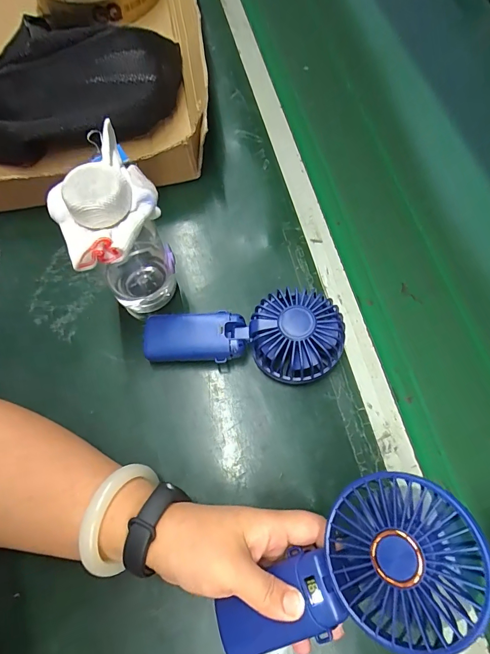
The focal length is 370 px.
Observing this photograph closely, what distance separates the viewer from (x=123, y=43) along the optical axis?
419mm

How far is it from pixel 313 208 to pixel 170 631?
42.6cm

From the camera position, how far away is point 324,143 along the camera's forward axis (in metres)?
0.531

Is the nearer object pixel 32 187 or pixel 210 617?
pixel 210 617

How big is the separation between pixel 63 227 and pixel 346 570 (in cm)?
29.2

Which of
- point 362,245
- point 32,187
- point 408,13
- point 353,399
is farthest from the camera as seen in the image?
point 408,13

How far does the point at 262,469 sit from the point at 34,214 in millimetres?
375

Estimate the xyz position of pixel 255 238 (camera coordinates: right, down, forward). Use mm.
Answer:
(13, -99, 413)

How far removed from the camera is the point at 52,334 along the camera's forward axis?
0.371 m

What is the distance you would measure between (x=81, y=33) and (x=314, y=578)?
1.895ft

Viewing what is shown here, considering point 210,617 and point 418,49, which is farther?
point 418,49

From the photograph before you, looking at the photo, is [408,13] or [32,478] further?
[408,13]

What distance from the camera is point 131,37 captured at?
41.8 cm

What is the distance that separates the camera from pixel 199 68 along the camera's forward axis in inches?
20.71

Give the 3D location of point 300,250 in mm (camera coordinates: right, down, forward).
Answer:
(61, -83, 401)

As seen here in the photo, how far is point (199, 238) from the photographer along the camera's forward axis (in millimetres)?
416

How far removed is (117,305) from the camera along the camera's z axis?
1.258ft

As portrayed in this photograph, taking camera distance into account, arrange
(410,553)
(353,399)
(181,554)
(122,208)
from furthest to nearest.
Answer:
(353,399) > (122,208) > (181,554) > (410,553)

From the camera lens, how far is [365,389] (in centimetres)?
34.7

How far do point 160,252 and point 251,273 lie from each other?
9.9cm

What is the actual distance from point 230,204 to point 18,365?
0.928 ft

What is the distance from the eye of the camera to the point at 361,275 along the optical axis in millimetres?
409

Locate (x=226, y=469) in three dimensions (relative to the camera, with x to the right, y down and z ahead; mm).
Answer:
(-16, 126, 320)
